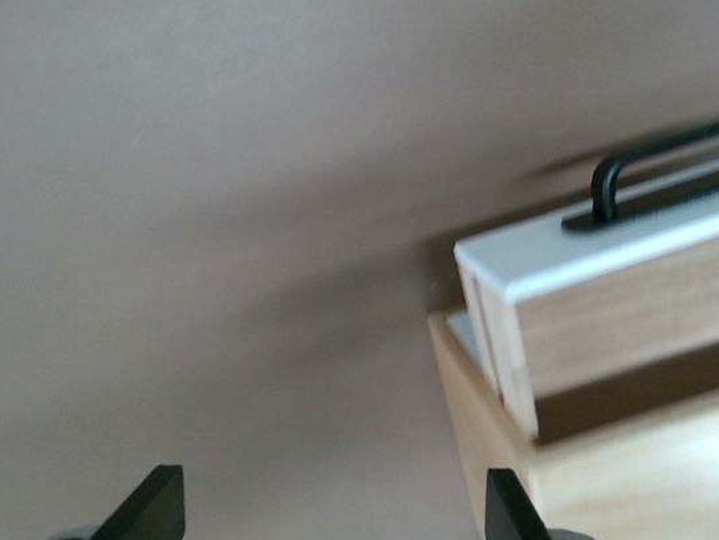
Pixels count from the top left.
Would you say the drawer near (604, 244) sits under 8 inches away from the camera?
No
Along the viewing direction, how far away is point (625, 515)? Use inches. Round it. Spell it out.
Eleven inches
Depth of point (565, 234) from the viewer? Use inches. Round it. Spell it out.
Eleven inches
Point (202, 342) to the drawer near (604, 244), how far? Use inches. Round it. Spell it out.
Thirteen inches
